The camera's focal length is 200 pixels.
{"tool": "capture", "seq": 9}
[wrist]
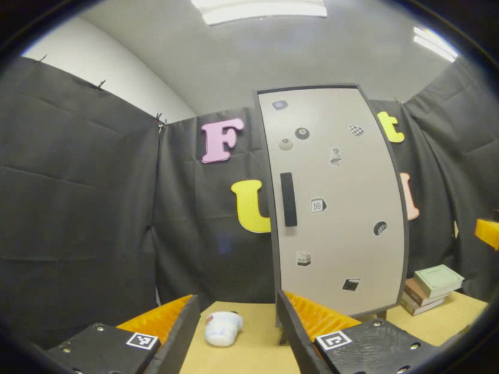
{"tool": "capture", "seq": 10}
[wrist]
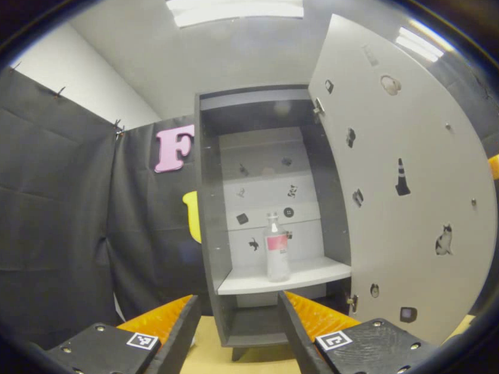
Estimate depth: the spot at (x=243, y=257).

about 0.712 meters

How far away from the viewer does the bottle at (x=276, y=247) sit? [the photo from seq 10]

about 0.465 meters

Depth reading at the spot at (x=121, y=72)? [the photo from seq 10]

about 1.619 meters

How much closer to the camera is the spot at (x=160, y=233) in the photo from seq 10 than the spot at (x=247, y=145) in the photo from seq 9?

0.264 meters

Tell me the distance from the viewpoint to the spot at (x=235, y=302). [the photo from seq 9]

about 0.905 meters

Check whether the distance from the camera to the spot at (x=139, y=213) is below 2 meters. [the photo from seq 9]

yes

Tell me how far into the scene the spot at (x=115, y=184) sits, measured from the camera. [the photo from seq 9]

about 0.902 meters

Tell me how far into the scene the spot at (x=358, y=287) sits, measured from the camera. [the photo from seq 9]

about 0.368 meters

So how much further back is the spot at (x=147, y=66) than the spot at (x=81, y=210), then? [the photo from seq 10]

about 0.940 meters

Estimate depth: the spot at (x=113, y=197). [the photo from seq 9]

about 0.861 meters

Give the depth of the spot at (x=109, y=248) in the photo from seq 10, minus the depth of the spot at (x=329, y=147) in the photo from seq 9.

0.393 meters

